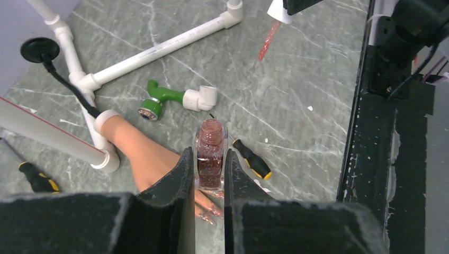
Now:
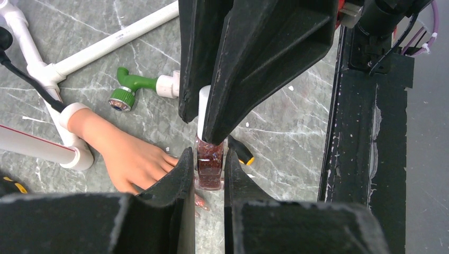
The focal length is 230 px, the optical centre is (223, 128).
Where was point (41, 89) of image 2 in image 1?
[79, 96]
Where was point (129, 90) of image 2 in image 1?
[157, 101]
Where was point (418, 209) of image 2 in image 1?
[439, 238]
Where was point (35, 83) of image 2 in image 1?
[75, 90]
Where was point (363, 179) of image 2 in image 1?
[380, 202]
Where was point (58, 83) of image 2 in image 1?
[94, 91]
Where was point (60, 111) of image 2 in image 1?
[95, 117]
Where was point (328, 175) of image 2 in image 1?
[344, 195]
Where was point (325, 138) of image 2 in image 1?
[342, 159]
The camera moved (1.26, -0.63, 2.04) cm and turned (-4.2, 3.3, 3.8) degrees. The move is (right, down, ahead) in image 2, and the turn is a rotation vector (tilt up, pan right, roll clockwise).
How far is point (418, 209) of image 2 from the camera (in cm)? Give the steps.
Same point in image 1: (439, 238)
Lens distortion: small
Without the rotation = (439, 238) rotated by (4.2, -3.3, -3.8) degrees = (415, 200)
Disparity in y = 200 − 209 = -9 px, too small to triangulate
Depth by eye ≈ 34.1 cm
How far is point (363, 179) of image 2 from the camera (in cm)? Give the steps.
Same point in image 1: (380, 202)
Lens distortion: small
Without the rotation = (380, 202) rotated by (4.2, -3.3, -3.8) degrees = (362, 172)
Disparity in y = 172 − 179 = -7 px, too small to triangulate
Depth by eye ≈ 35.7 cm
